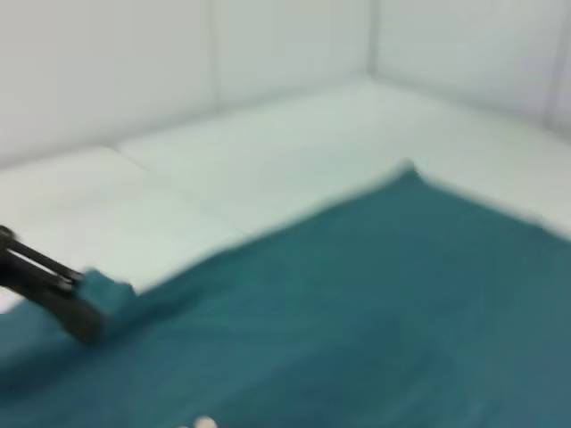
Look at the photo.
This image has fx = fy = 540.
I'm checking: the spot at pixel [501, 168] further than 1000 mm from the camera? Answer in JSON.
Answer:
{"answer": false}
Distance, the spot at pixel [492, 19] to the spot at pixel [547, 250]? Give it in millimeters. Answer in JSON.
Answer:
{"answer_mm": 491}
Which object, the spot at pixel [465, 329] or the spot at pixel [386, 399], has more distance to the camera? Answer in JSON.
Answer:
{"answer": "spot at pixel [465, 329]"}
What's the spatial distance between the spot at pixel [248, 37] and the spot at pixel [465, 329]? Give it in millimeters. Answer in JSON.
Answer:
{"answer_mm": 679}
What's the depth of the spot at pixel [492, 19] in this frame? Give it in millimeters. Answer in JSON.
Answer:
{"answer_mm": 898}
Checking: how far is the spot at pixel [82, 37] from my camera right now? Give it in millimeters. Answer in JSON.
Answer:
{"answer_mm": 779}
